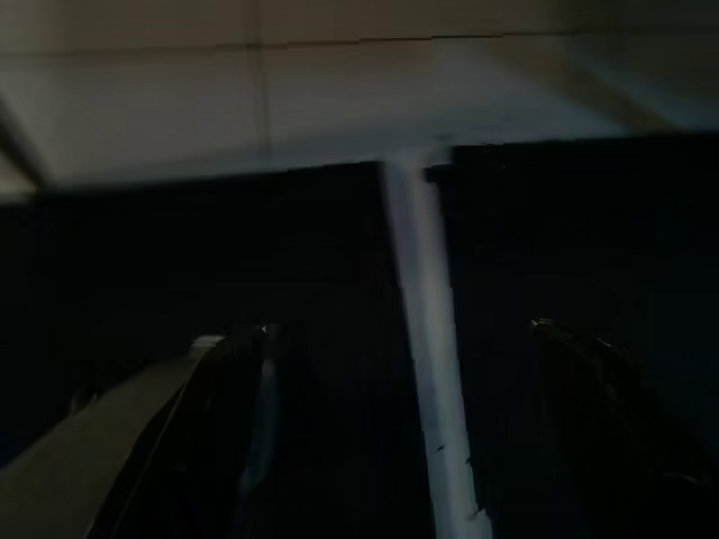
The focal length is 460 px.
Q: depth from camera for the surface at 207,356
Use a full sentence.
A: The distance between the camera and the surface at 207,356 comes out to 8.9 cm.
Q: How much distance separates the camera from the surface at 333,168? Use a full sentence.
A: In this image, the depth of the surface at 333,168 is roughly 63.1 cm.
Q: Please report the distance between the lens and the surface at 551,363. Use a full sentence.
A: The surface at 551,363 lies at roughly 9.9 cm from the camera.
